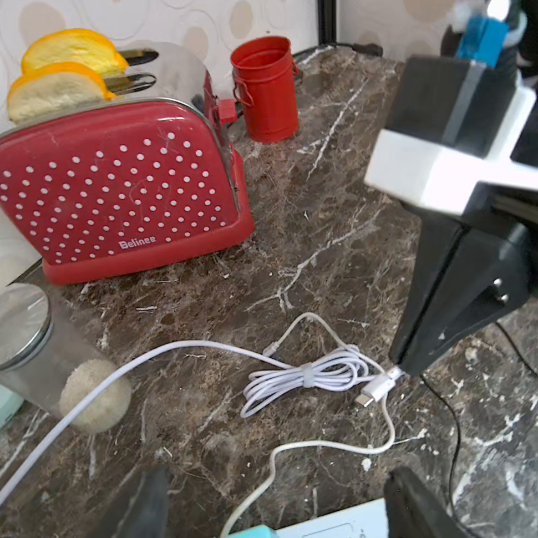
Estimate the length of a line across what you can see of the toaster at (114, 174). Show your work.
Real size ~ 18.5 cm
Edges: (87, 104), (150, 268)
Apparent size = sqrt((150 - 87)**2 + (268 - 104)**2) = 176 px
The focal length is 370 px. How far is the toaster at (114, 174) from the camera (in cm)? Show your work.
Depth = focal length * real size / apparent size = 370 * 18.5 / 176 = 38.9 cm
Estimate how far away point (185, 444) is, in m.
0.359
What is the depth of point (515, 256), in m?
0.173
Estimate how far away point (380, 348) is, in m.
0.386
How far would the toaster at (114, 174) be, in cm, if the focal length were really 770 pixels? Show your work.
Depth = focal length * real size / apparent size = 770 * 18.5 / 176 = 80.9 cm
